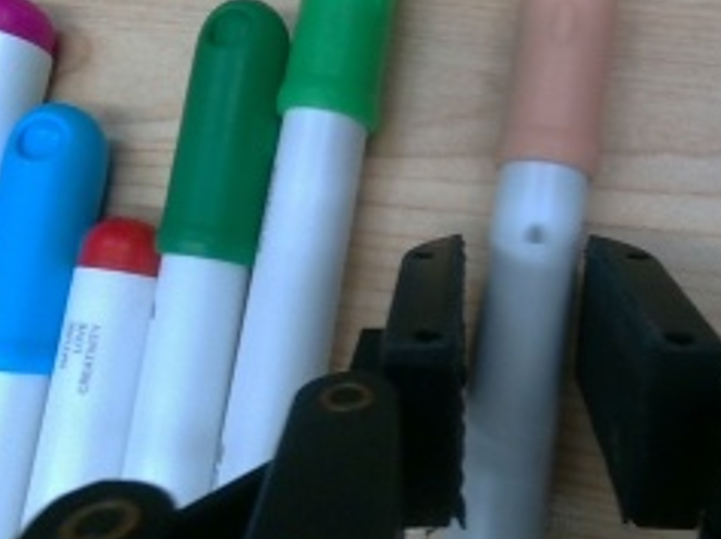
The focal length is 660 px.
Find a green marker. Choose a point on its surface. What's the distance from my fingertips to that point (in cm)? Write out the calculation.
Where the fingertips would meet: pixel (510, 302), depth ≈ 11.2 cm
Green marker: pixel (333, 86), depth ≈ 10.8 cm
Forward = object depth − fingertip depth = 10.8 − 11.2 = -0.4 cm
Right of the fingertips ≈ -2.9 cm
Down from the fingertips ≈ -3.6 cm
Distance = √(forward² + right² + down²) = √((-0.4)² + (-2.9)² + (-3.6)²) = 4.6 cm
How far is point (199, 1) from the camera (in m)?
0.13
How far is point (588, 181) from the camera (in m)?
0.11
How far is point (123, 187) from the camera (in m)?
0.13
